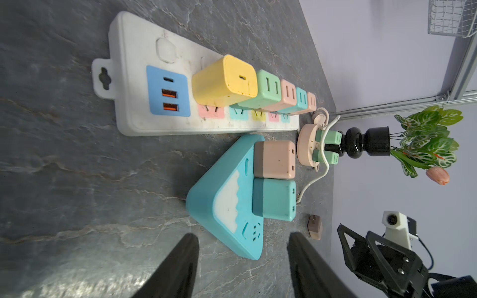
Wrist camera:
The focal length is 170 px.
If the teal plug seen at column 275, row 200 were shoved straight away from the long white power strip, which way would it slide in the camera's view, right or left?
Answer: Right.
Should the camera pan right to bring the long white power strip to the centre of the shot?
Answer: No.
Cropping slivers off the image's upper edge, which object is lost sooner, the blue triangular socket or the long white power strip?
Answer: The long white power strip.
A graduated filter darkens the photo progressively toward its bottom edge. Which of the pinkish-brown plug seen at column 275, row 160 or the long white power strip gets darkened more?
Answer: The pinkish-brown plug.
